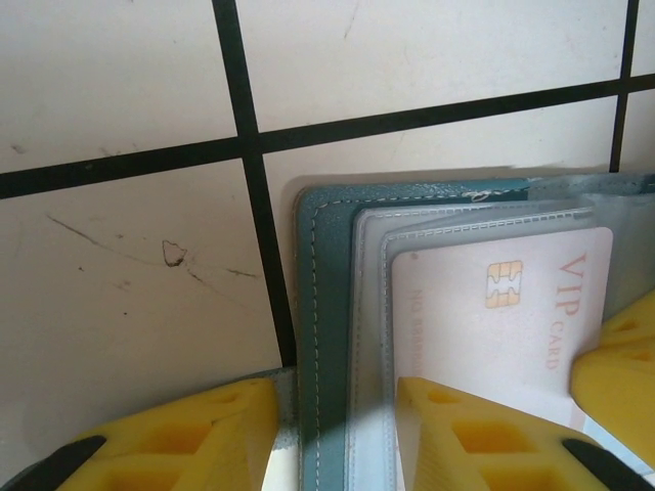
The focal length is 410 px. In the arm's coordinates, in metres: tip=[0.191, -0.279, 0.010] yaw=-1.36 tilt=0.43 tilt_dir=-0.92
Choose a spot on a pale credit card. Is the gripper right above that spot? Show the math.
Pale credit card: pixel (494, 317)
Spot straight below the gripper: (331, 395)
Error right in the image: about 0.039 m
Error up in the image: about 0.016 m
Image right, in the arm's axes = (cos(yaw), sin(yaw)) = (cos(-1.36), sin(-1.36)) = (0.209, -0.978)
Image up, in the arm's axes = (-sin(yaw), cos(yaw)) = (0.978, 0.209)
Move = error right * image right + error up * image up = 0.039 * (0.209, -0.978) + 0.016 * (0.978, 0.209) = (0.024, -0.035) m
Target = tip + move = (0.191, -0.279) + (0.024, -0.035) = (0.215, -0.314) m
Distance to move = sqrt(0.024^2 + (-0.035)^2) = 0.042 m
Lined up (within 0.02 m)? 0.042 >= 0.02, so no
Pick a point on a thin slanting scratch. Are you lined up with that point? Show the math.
Thin slanting scratch: pixel (353, 20)
Spot straight below the gripper: (331, 395)
Error right in the image: about 0.007 m
Error up in the image: about 0.079 m
Image right, in the arm's axes = (cos(yaw), sin(yaw)) = (cos(-1.36), sin(-1.36)) = (0.209, -0.978)
Image up, in the arm's axes = (-sin(yaw), cos(yaw)) = (0.978, 0.209)
Move = error right * image right + error up * image up = 0.007 * (0.209, -0.978) + 0.079 * (0.978, 0.209) = (0.079, 0.010) m
Target = tip + move = (0.191, -0.279) + (0.079, 0.010) = (0.270, -0.269) m
Distance to move = sqrt(0.079^2 + 0.010^2) = 0.080 m
Lined up (within 0.02 m)? 0.080 >= 0.02, so no
